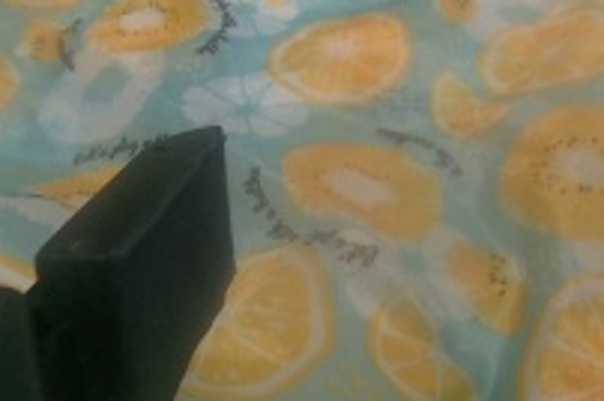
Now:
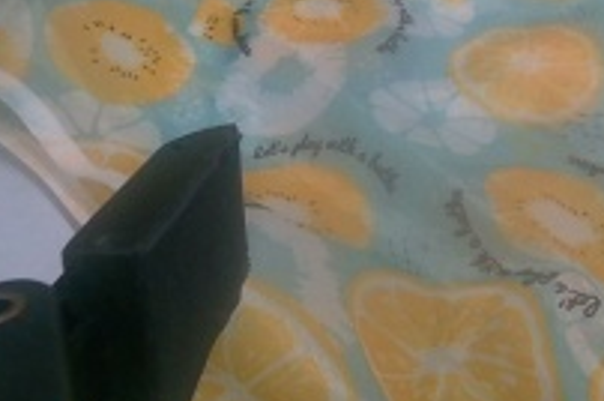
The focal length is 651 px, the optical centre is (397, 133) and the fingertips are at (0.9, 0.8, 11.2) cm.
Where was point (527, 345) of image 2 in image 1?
[303, 296]
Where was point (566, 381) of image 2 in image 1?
[340, 324]
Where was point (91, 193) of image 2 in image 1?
out of view
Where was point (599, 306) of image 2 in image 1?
[378, 255]
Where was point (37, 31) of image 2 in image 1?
out of view
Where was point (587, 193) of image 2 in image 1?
[391, 159]
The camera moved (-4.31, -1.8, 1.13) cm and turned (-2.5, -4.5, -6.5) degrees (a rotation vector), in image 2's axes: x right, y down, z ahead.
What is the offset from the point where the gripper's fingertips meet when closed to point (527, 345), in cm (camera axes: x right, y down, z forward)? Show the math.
Same point in image 1: (303, 296)
Lens distortion: small
Corrected for the turn = (303, 296) rotated by (2.5, 4.5, 6.5) degrees = (339, 256)
Shift in x = 339 - 527 = -188 px
Pixels from centre = 339 - 397 = -58 px
Depth = (focal length * move right - pixels from centre * move ahead) / shift = (651 * (-4.31) - (-58) * 1.13) / (-188) = (-2805.81 - (-65.54)) / (-188) = -2740.27 / (-188) = 14.6 cm
Right of the camera = (x - centre x) * depth / focal length = (527 - 397) * 14.6 / 651 = 2.9 cm
Down from the camera = (y - centre y) * depth / focal length = (345 - 133) * 14.6 / 651 = 4.8 cm
Offset = (right, down, depth) - fingertips = (2.9, 4.8, 14.6) - (0.9, 0.8, 11.2) = (2.0, 4.0, 3.4) cm
Between the fingers? no
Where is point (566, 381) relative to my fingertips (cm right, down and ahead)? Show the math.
Same point in image 1: (340, 324)
Lens distortion: small
Corrected for the turn = (340, 324) rotated by (2.5, 4.5, 6.5) degrees = (372, 288)
Shift in x = 372 - 566 = -194 px
Pixels from centre = 372 - 397 = -25 px
Depth = (focal length * move right - pixels from centre * move ahead) / shift = (651 * (-4.31) - (-25) * 1.13) / (-194) = (-2805.81 - (-28.25)) / (-194) = -2777.56 / (-194) = 14.3 cm
Right of the camera = (x - centre x) * depth / focal length = (566 - 397) * 14.3 / 651 = 3.7 cm
Down from the camera = (y - centre y) * depth / focal length = (381 - 133) * 14.3 / 651 = 5.4 cm
Offset = (right, down, depth) - fingertips = (3.7, 5.4, 14.3) - (0.9, 0.8, 11.2) = (2.8, 4.6, 3.1) cm
Between the fingers? no
